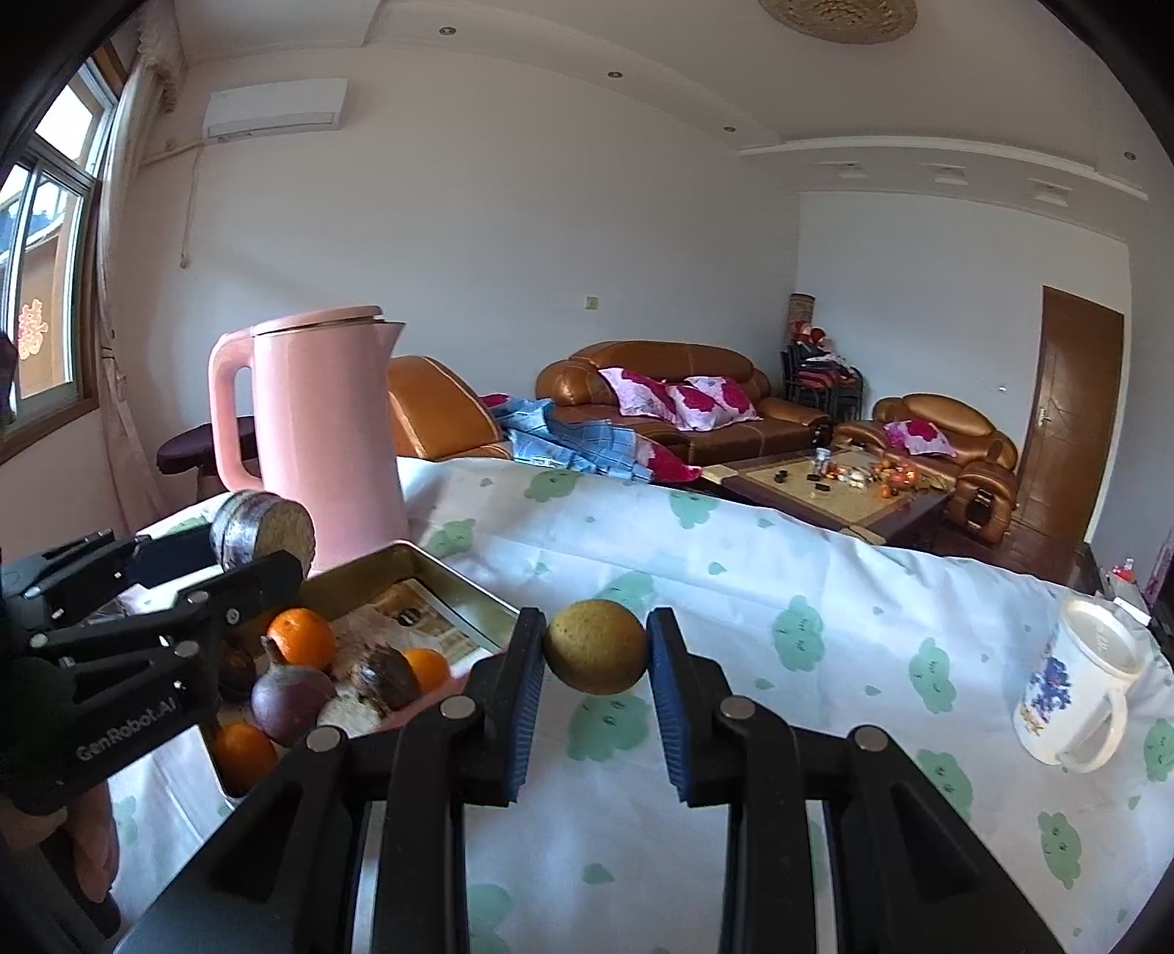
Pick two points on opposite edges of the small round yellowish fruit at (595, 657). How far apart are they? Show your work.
True span ≈ 2.4 cm
Edges: (595, 599), (595, 694)
Apparent span = 694 - 599 = 95 px
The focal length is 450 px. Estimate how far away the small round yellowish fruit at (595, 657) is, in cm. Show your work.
Distance from the camera = focal length × true span / apparent span = 450 × 2.4 / 95 = 11.4 cm
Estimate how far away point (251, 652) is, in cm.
23.4
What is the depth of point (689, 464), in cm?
232.6
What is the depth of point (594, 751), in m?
0.220
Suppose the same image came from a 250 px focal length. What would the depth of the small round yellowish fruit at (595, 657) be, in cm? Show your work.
Distance from the camera = focal length × true span / apparent span = 250 × 2.4 / 95 = 6.3 cm
